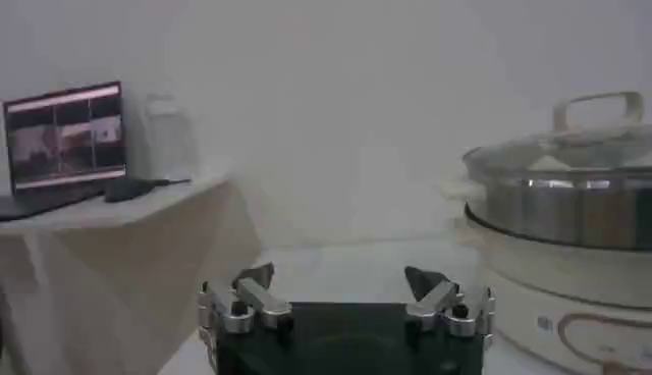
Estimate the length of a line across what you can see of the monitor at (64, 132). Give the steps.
Physical span ≈ 23.6 cm
Endpoints: (58, 92), (73, 181)
Span in the image = sqrt((73 - 58)^2 + (181 - 92)^2) = 90 px
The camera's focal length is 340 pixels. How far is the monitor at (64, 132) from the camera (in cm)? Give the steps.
Depth = focal length * physical span / span in the image = 340 * 23.6 / 90 = 89.2 cm
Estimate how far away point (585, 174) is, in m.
0.29
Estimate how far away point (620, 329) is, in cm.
30.5
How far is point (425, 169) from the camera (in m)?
0.76
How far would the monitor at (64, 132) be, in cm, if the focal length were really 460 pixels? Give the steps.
Depth = focal length * physical span / span in the image = 460 * 23.6 / 90 = 120.6 cm
